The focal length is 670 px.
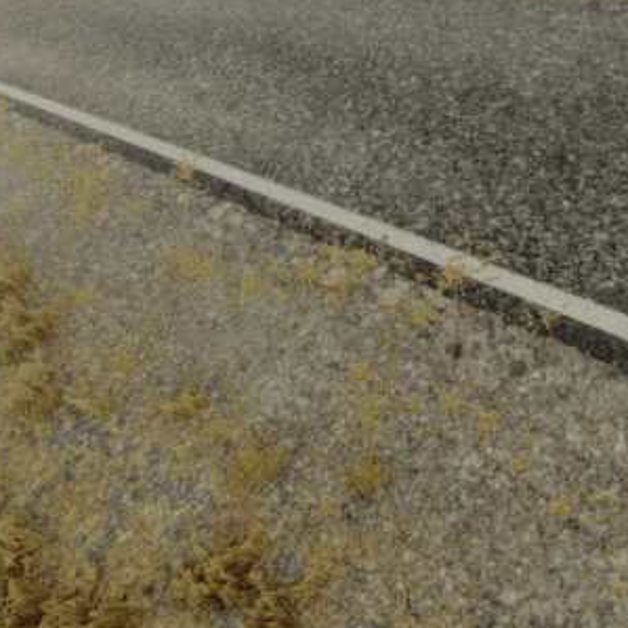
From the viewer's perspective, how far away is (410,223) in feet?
19.1

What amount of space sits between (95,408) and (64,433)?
1.46 feet

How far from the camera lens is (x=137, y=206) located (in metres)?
7.58

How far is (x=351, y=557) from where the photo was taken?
4.65 meters

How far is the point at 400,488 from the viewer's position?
4.82 metres

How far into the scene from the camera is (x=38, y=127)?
9.44m

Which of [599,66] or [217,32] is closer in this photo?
[599,66]

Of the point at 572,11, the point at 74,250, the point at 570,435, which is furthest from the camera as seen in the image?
the point at 74,250

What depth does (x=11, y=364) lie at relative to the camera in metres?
6.81

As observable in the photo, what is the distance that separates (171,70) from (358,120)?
337 centimetres

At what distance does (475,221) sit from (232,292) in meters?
2.29

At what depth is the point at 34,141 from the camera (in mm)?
9004

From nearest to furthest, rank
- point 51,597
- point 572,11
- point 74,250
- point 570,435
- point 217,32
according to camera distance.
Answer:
point 570,435 → point 51,597 → point 572,11 → point 74,250 → point 217,32

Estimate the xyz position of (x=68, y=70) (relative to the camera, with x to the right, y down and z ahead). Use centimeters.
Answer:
(-381, -378, 983)

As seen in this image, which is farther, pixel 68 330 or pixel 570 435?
pixel 68 330

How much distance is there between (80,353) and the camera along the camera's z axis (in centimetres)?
657

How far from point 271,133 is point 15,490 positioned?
13.6 ft

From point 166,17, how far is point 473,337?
732cm

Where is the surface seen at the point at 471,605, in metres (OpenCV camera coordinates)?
(0.91, 1.62, 4.32)

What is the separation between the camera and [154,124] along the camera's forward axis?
8.14 meters

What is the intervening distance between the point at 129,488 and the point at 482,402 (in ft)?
9.10

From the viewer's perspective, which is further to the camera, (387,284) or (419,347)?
(387,284)

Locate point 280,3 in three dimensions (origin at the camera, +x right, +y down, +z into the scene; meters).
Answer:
(-0.47, -4.33, 8.69)
